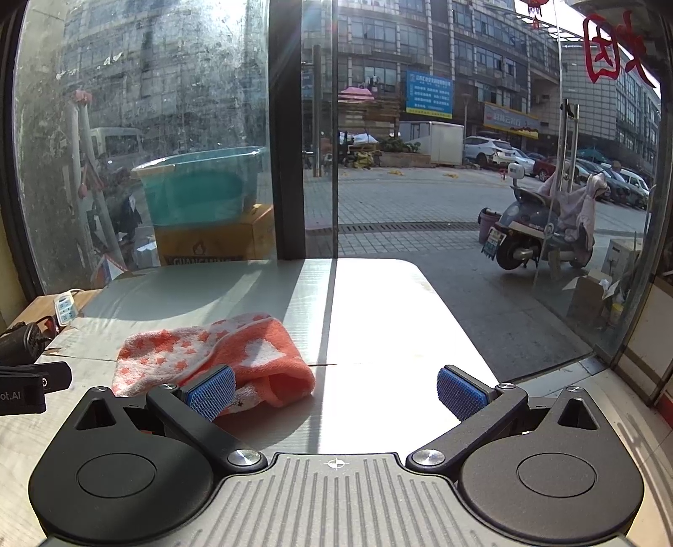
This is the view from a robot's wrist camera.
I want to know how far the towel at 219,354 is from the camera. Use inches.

Approx. 12.6 in.

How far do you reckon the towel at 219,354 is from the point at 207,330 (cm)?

Approx. 6.3 cm.

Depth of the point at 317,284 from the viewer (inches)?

Approx. 22.0 in.

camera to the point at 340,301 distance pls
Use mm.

Approx. 504 mm.

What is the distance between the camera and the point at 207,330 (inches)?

Approx. 14.5 in.

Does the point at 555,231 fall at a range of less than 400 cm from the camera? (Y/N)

Y.

